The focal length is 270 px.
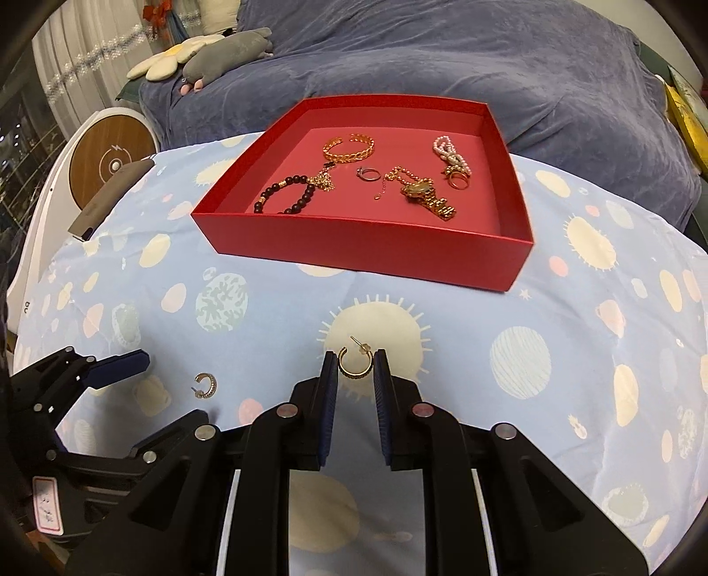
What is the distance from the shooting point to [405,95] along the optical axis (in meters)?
0.268

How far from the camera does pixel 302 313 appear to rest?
179 millimetres

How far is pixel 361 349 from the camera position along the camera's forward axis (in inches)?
6.35

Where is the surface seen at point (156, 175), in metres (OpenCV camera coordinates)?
(-0.340, -0.192, 0.348)

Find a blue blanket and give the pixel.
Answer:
(442, 58)

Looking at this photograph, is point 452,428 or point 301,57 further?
point 301,57

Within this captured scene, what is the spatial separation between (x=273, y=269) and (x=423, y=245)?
11.4 cm

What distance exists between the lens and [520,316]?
0.522 ft

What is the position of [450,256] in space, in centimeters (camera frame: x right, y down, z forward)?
(5.6, -1.8, 15.2)

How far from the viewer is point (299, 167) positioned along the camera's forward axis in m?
0.280

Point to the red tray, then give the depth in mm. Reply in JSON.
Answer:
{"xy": [367, 247], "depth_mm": 167}

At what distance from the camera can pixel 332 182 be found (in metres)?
0.255

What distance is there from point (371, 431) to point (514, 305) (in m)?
0.124

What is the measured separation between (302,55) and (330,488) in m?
1.197

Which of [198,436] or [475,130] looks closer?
[198,436]

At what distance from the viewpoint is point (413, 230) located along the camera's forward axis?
143mm

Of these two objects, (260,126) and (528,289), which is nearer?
(528,289)

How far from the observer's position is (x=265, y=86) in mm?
655

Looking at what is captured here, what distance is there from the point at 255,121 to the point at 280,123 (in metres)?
0.643
